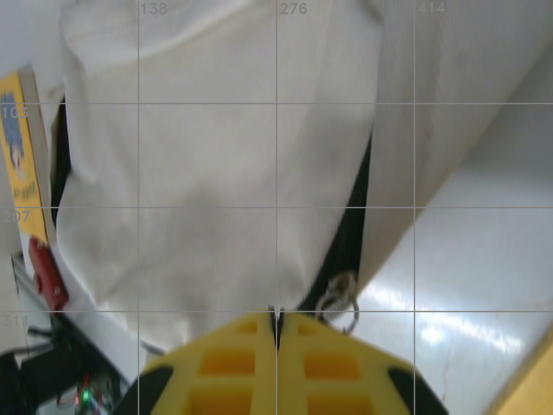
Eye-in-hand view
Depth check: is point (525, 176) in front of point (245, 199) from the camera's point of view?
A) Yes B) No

A) Yes

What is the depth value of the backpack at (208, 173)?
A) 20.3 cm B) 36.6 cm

A) 20.3 cm

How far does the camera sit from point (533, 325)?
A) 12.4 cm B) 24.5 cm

A) 12.4 cm

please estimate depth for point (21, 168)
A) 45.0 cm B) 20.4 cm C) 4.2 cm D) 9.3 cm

A) 45.0 cm

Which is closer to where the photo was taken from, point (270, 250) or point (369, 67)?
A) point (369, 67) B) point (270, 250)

A) point (369, 67)

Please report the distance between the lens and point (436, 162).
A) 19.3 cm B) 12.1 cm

B) 12.1 cm

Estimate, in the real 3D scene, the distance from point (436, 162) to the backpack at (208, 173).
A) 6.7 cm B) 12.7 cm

B) 12.7 cm

